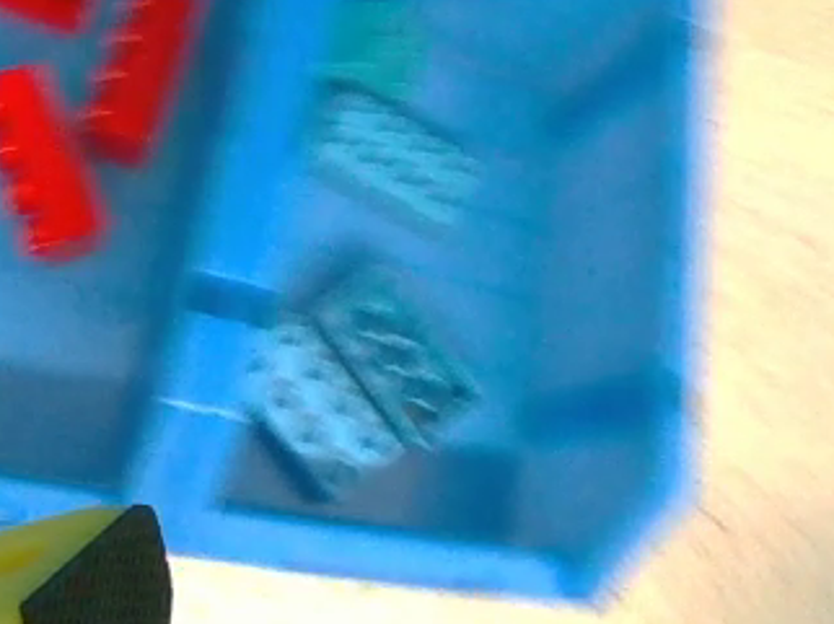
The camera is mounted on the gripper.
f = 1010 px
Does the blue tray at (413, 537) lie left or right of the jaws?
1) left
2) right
1)

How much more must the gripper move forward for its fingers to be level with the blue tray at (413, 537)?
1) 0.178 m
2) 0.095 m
1)

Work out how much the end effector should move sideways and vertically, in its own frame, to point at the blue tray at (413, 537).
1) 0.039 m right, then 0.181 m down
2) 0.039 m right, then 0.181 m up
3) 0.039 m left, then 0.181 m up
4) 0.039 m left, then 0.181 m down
4)

